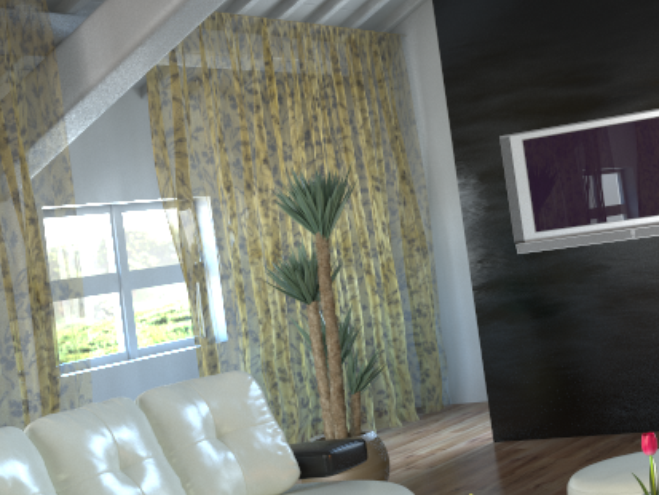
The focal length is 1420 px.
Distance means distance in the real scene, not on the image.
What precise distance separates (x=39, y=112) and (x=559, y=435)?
568cm

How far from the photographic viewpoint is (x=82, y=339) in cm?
1203

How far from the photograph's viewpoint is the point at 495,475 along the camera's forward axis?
6.75 meters

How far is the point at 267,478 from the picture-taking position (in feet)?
15.2

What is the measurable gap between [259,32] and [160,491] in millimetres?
10906

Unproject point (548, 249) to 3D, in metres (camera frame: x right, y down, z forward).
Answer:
(1.16, 0.02, 7.47)

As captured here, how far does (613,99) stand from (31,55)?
19.3ft

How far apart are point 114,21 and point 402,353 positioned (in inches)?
554

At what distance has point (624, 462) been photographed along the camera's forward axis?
446 centimetres

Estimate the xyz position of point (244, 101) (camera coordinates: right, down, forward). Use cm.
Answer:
(-88, -152, 1482)

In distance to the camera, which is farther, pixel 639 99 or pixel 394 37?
pixel 394 37

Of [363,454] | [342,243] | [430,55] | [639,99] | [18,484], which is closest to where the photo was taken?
[18,484]

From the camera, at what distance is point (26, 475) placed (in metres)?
3.89

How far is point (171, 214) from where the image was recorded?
52.0ft

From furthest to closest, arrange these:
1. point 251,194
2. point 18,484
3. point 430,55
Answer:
1. point 251,194
2. point 430,55
3. point 18,484

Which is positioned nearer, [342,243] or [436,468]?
[436,468]

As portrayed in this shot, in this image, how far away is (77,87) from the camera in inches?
278

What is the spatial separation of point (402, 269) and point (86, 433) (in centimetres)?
1264

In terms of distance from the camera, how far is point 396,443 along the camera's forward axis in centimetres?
833

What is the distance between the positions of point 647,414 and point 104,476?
153 inches

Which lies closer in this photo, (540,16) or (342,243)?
(540,16)

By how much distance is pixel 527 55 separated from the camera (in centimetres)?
749

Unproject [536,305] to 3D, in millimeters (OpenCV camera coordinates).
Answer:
(1109, 313, 7569)
